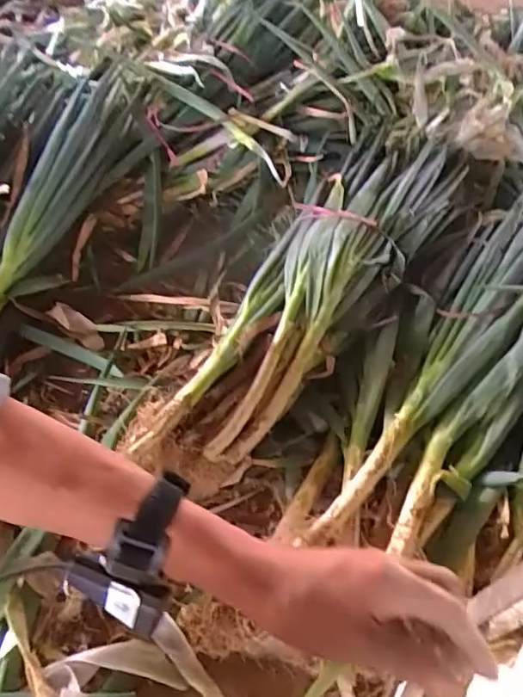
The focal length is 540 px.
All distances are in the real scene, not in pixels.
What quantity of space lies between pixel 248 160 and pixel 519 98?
810mm

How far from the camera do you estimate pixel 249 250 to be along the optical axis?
54.40 inches

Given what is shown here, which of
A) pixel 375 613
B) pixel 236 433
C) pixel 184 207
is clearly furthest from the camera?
pixel 184 207

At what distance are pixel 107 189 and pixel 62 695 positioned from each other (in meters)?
1.074

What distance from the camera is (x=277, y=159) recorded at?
1.435 metres

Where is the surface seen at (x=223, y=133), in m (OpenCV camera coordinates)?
(-0.095, -0.535, 1.356)

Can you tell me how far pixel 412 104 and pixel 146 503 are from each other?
4.794ft

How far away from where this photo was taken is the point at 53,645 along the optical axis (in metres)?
0.716

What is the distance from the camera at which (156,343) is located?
1.101m

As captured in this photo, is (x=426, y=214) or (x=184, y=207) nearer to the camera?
(x=426, y=214)

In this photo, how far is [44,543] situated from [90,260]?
2.291 ft

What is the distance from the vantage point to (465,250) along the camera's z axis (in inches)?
48.17

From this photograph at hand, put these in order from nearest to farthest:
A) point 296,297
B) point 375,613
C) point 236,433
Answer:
point 375,613, point 236,433, point 296,297

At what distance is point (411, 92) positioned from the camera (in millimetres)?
1491

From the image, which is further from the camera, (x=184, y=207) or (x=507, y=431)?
(x=184, y=207)

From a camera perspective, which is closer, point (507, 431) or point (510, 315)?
point (507, 431)

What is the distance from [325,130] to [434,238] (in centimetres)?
47.2

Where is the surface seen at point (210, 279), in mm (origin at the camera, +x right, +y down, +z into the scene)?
(-117, -159, 1246)

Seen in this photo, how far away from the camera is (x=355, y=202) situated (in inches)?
48.44

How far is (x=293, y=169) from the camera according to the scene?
1.512m

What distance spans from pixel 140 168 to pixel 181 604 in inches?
39.19

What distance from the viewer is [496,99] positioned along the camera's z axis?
1.518m

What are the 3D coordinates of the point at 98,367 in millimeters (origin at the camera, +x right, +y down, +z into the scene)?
(-314, 36, 1049)
